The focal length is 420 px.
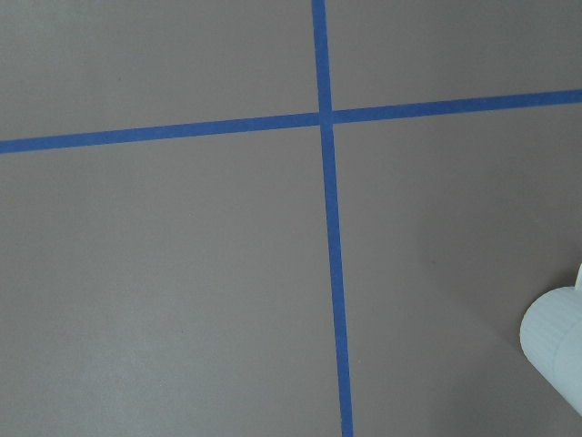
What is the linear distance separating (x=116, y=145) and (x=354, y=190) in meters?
0.19

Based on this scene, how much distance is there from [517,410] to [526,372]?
0.111 ft

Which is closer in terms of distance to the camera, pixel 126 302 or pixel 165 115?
pixel 165 115

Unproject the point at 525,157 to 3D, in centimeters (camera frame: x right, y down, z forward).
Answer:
(17.8, -4.9, 32.2)

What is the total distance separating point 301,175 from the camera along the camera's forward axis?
13.02 inches

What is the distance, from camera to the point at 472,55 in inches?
12.32

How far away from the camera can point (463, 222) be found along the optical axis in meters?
0.33

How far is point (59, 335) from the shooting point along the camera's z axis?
358 millimetres

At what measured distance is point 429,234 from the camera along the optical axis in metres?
0.33

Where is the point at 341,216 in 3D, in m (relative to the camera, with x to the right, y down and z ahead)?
(0.040, -0.004, 0.334)

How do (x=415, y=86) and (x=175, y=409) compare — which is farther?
(x=175, y=409)

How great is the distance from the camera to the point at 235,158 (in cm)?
33.1

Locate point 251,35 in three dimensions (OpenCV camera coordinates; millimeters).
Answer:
(-30, -139, 317)

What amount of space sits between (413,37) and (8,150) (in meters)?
0.33

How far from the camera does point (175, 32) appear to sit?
31.9 cm

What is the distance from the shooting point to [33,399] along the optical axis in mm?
367

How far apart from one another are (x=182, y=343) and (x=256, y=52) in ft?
0.79

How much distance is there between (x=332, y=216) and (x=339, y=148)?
0.173ft

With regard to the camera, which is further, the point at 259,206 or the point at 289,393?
the point at 289,393

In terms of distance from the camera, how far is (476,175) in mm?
325

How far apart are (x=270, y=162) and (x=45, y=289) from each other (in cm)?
21.7
